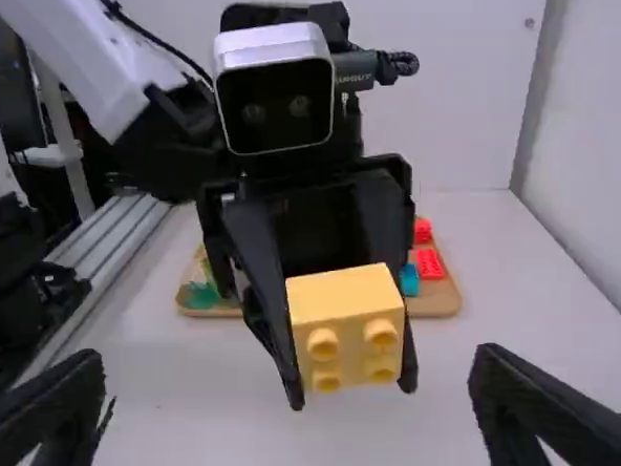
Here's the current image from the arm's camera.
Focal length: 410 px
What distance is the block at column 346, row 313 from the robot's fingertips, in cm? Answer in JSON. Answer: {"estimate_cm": 3}
